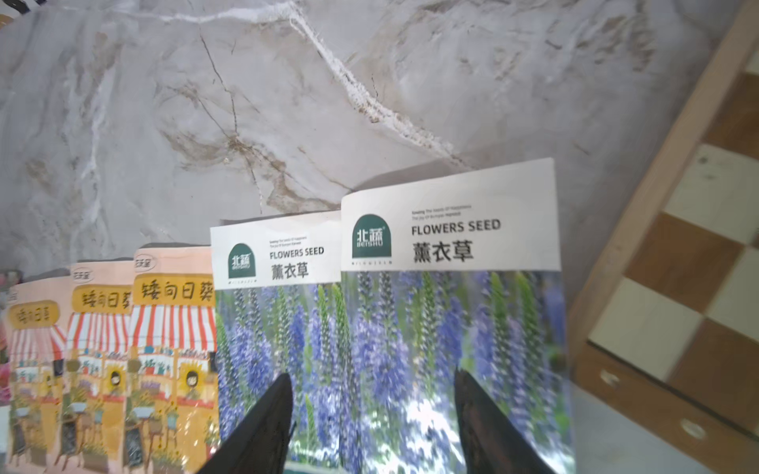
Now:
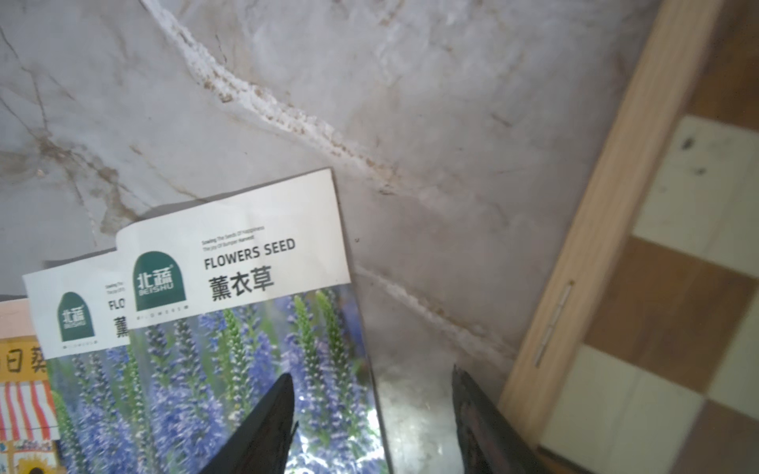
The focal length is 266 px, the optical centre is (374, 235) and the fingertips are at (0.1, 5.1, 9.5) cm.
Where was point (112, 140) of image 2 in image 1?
[285, 142]
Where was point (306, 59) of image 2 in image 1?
[438, 98]
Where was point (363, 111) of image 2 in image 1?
[477, 135]
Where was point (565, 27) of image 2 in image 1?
[636, 90]
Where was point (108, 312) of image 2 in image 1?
[268, 260]
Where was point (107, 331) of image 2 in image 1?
[265, 273]
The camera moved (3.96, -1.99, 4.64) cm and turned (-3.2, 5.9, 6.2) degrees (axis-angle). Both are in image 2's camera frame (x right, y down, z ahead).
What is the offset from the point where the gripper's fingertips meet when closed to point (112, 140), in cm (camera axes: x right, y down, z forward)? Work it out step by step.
In image 1: (285, 142)
Lens distortion: small
With the camera's turn undone = (285, 142) rotated by (3.2, -5.9, -6.2) degrees = (240, 133)
Parallax in x = 240 − 112 = 128 px
Pixels from centre = 240 − 374 = -134 px
Depth = (focal length × move right − pixels from centre × move ahead) / parallax = (266 × 3.96 − (-134) × 4.64) / 128 = (1053.36 − (-621.76)) / 128 = 1675.12 / 128 = 13.1 cm
Right of the camera ≈ -12.9 cm
Down from the camera ≈ -4.3 cm
From the fingertips = (right, down, depth) − fingertips = (-12.9, -4.3, 13.1) − (0.1, 5.1, 9.5) = (-13.0, -9.4, 3.6) cm
Between the fingers? no
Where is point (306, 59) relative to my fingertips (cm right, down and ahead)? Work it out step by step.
In image 1: (438, 98)
Lens distortion: small
With the camera's turn undone = (438, 98) rotated by (3.2, -5.9, -6.2) degrees = (395, 76)
Parallax in x = 395 − 306 = 89 px
Pixels from centre = 395 − 374 = 21 px
Depth = (focal length × move right − pixels from centre × move ahead) / parallax = (266 × 3.96 − 21 × 4.64) / 89 = (1053.36 − 97.44) / 89 = 955.92 / 89 = 10.7 cm
Right of the camera ≈ -2.7 cm
Down from the camera ≈ -6.6 cm
From the fingertips = (right, down, depth) − fingertips = (-2.7, -6.6, 10.7) − (0.1, 5.1, 9.5) = (-2.8, -11.7, 1.2) cm
Between the fingers? no
